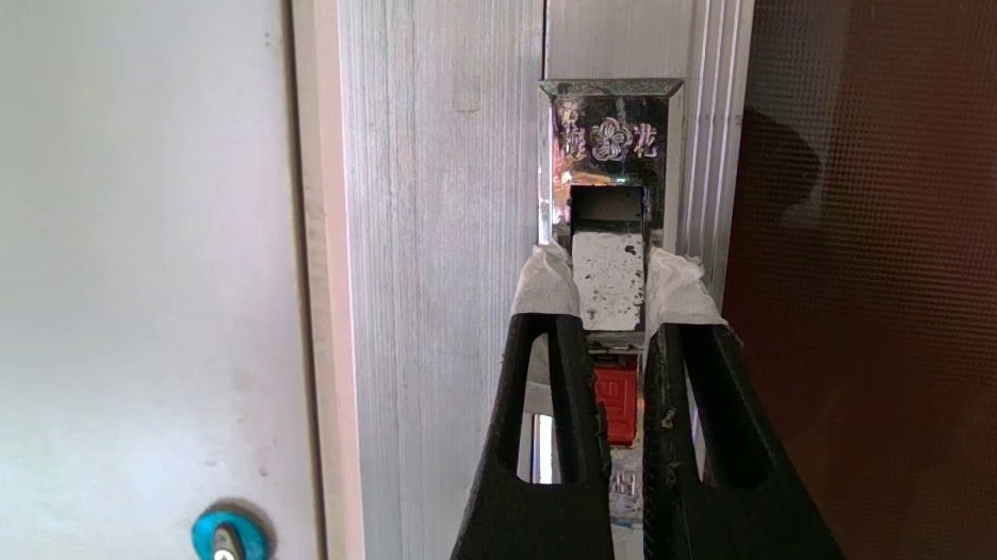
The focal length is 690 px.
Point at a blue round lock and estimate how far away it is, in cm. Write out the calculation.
Pixel: (233, 521)
Edge pixels: (193, 542), (268, 542)
Span in the image = 268 − 193 = 75 px
True span ≈ 4.6 cm
Distance = focal length × true span ÷ span in the image = 690 × 4.6 ÷ 75 = 42.3 cm
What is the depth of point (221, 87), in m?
0.332
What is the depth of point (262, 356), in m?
0.371
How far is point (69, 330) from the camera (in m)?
0.380
